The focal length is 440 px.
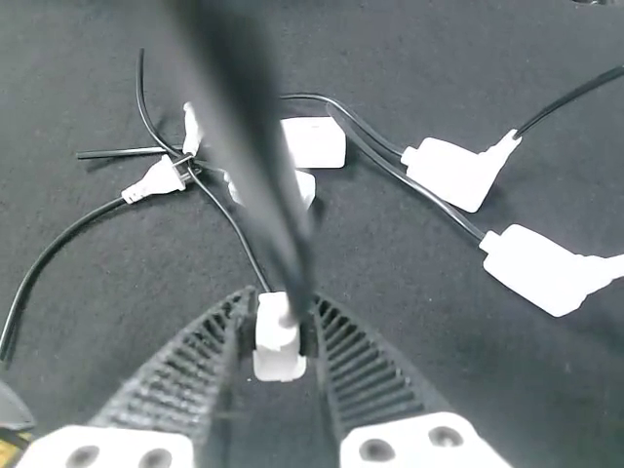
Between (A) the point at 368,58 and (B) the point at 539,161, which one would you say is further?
(A) the point at 368,58

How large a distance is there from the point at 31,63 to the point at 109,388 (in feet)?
0.897

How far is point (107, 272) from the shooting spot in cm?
27.3

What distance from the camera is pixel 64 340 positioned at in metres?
0.257

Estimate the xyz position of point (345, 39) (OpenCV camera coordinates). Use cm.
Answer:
(3.0, -14.2, 33.5)

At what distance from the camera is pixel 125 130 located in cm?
32.0

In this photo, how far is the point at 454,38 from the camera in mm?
326

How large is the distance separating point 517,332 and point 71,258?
26.5cm

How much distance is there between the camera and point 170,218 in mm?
285

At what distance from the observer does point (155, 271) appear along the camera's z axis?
270 millimetres

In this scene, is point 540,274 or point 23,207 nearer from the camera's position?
point 540,274

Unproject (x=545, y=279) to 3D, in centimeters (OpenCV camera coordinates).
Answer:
(12.1, 2.6, 22.5)

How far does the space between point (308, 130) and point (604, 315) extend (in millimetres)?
196

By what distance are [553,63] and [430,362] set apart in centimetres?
22.7

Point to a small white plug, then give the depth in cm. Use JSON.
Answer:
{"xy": [275, 345], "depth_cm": 11.8}

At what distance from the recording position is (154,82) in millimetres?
336

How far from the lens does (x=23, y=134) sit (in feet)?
1.074
